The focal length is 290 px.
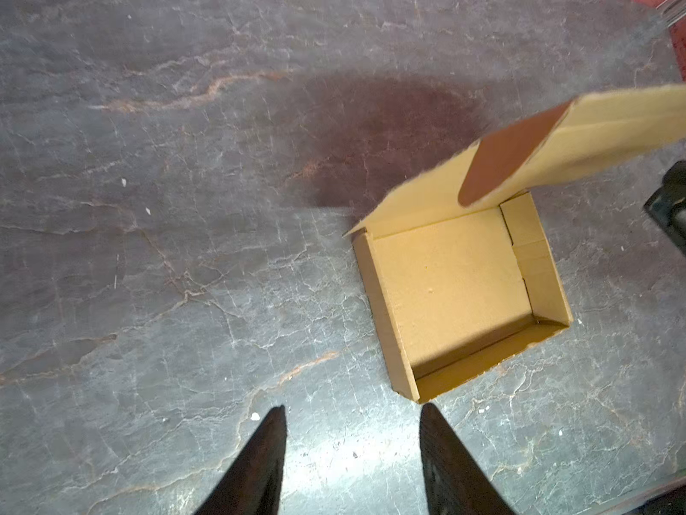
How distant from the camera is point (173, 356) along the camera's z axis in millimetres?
235

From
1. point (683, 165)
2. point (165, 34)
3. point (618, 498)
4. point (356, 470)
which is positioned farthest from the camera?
point (618, 498)

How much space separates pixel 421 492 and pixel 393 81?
1.327ft

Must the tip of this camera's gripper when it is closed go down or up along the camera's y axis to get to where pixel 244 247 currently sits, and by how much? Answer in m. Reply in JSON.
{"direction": "up", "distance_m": 0.058}

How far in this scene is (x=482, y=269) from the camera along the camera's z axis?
32.5 centimetres

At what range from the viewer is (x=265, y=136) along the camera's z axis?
286mm

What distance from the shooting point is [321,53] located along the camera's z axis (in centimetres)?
32.0

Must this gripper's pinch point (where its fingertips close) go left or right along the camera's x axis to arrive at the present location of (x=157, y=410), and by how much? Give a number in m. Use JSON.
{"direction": "left", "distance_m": 0.143}

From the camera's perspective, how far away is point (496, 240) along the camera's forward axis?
0.34 metres

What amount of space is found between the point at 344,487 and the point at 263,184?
0.862 feet

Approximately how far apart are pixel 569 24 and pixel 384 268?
20.16 inches

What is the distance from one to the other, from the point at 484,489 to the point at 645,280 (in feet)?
1.73

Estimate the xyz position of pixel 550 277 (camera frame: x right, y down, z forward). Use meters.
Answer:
(0.228, 0.020, 0.310)

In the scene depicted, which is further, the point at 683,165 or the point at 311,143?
the point at 311,143

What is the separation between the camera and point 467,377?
0.872ft

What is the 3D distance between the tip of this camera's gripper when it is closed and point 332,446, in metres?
0.19

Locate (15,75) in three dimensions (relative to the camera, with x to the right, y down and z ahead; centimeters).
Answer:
(-26.1, -13.6, 23.9)

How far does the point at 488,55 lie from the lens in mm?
390

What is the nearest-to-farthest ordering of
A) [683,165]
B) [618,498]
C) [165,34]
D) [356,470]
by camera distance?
[683,165] < [356,470] < [165,34] < [618,498]

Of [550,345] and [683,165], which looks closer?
[683,165]

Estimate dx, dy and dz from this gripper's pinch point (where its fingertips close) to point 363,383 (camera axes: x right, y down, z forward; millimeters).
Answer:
(17, 59, 176)

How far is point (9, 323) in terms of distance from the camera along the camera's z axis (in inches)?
8.37

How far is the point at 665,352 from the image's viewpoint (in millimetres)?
386

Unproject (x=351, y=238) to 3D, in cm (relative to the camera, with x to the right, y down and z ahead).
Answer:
(0.9, -1.8, 28.9)

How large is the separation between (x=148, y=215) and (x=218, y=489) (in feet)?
0.79

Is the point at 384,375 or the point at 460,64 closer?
the point at 384,375

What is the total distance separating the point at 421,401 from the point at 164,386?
0.684 feet
